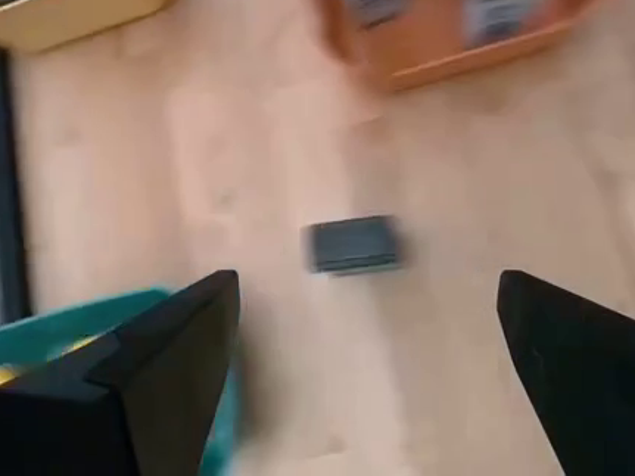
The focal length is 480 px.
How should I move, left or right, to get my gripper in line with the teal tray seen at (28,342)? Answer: Left
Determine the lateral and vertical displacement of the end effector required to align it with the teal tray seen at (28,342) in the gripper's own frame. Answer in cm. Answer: Left by 23.8 cm and down by 16.1 cm
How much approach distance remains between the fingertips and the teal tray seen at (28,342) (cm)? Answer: 21.0 cm
